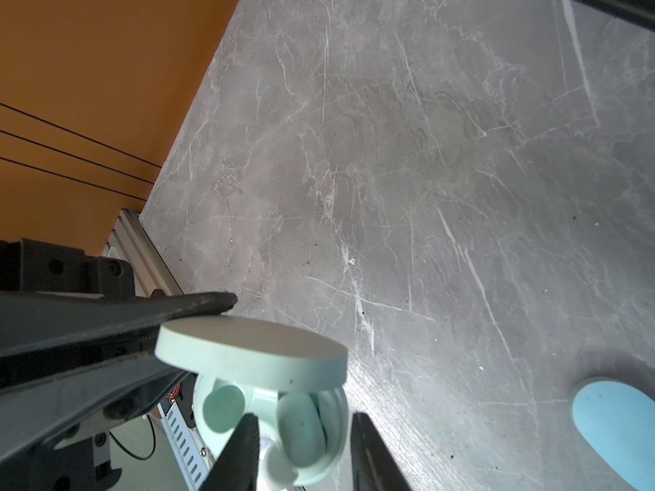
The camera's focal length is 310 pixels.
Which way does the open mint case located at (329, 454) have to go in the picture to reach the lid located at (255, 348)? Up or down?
up
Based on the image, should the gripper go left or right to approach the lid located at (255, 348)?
left
